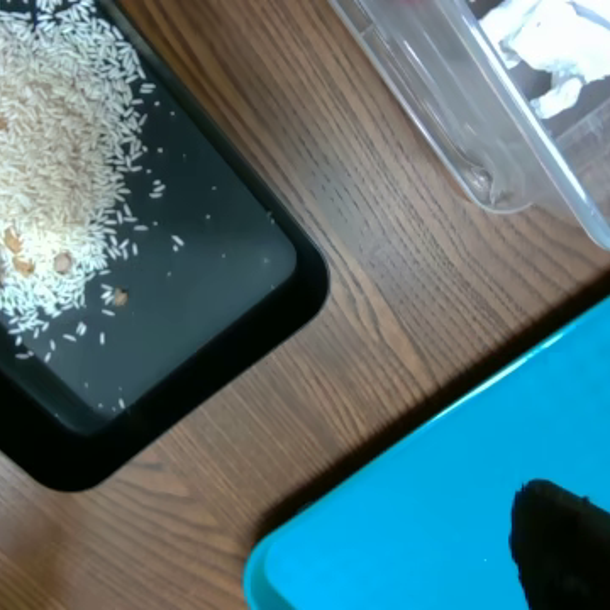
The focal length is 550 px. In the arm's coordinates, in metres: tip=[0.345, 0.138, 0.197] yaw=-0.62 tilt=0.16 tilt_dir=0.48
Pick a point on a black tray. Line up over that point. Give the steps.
Black tray: pixel (226, 295)
Where the gripper would land: (224, 251)
Offset right in the picture: about 0.000 m
Offset up in the picture: about -0.024 m
Picture right, in the arm's axes = (cos(yaw), sin(yaw)) = (cos(-0.62), sin(-0.62)) = (0.814, -0.581)
Picture up, in the arm's axes = (-sin(yaw), cos(yaw)) = (0.581, 0.814)
Move = offset right * picture right + offset up * picture up = 0.000 * (0.814, -0.581) + (-0.024) * (0.581, 0.814) = (-0.014, -0.020) m
New position = tip + move = (0.345, 0.138) + (-0.014, -0.020) = (0.331, 0.118) m
Distance to move = sqrt((-0.014)^2 + (-0.020)^2) = 0.024 m
Lined up to begin with (within 0.02 m)? 0.024 >= 0.02, so no
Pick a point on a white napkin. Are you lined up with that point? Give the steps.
White napkin: pixel (580, 39)
Where the gripper would land: (224, 251)
Offset right in the picture: about 0.148 m
Offset up in the picture: about 0.098 m
Picture right, in the arm's axes = (cos(yaw), sin(yaw)) = (cos(-0.62), sin(-0.62)) = (0.814, -0.581)
Picture up, in the arm's axes = (-sin(yaw), cos(yaw)) = (0.581, 0.814)
Move = offset right * picture right + offset up * picture up = 0.148 * (0.814, -0.581) + 0.098 * (0.581, 0.814) = (0.177, -0.006) m
New position = tip + move = (0.345, 0.138) + (0.177, -0.006) = (0.522, 0.132) m
Distance to move = sqrt(0.177^2 + (-0.006)^2) = 0.177 m
Lined up (within 0.02 m)? 0.177 >= 0.02, so no
